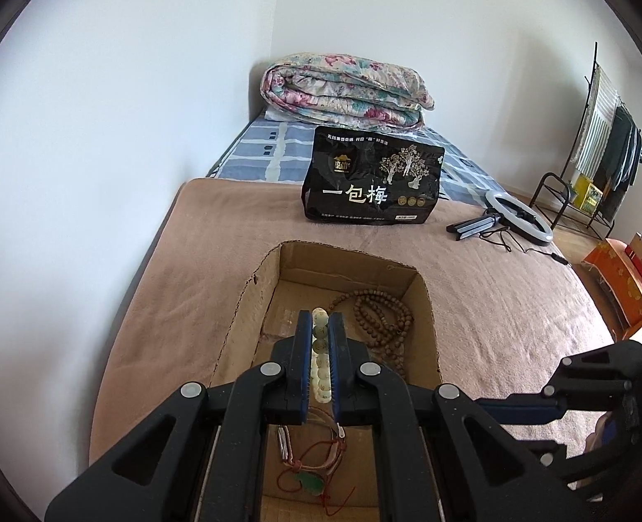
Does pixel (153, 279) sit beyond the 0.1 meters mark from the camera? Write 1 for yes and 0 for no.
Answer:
1
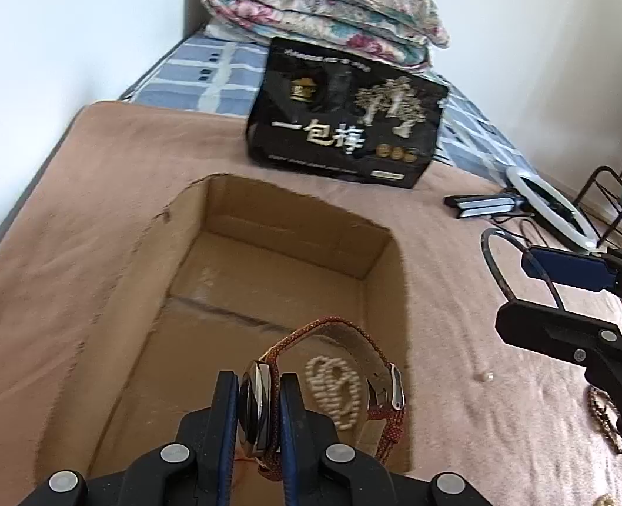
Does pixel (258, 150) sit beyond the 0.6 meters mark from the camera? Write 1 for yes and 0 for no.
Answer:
0
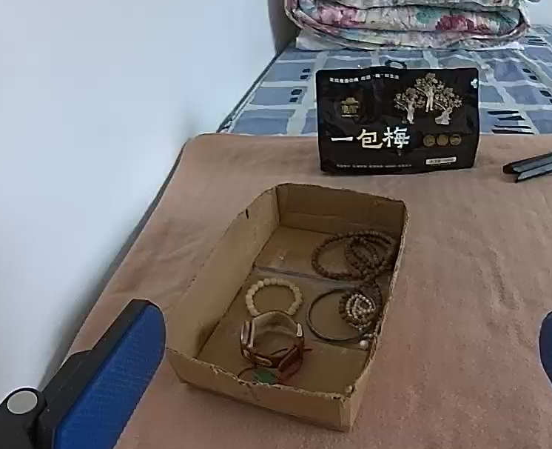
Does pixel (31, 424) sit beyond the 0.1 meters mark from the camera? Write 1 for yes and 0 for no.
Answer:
0
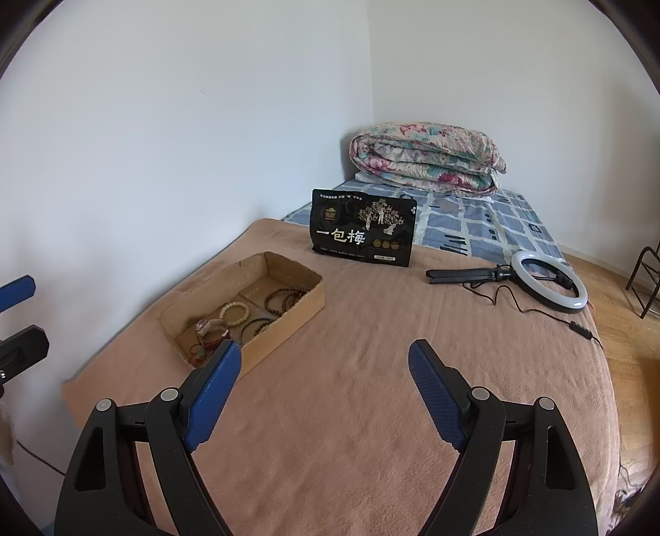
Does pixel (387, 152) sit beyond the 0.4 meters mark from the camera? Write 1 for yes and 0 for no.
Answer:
1
